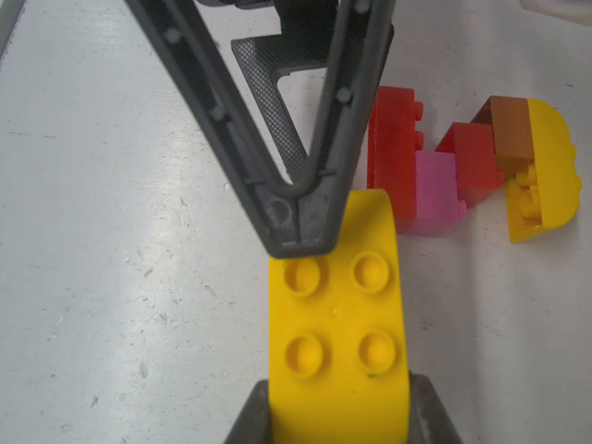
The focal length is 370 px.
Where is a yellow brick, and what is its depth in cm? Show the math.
Location: (336, 327)
Edge pixels: (269, 325), (402, 317)
Span in the image = sqrt((402 - 269)**2 + (325 - 317)**2) = 133 px
Actual span ~ 3.2 cm
Distance = focal length * actual span / span in the image = 370 * 3.2 / 133 = 8.9 cm
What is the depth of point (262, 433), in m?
0.07
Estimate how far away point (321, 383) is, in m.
0.09
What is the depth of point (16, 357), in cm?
16.8
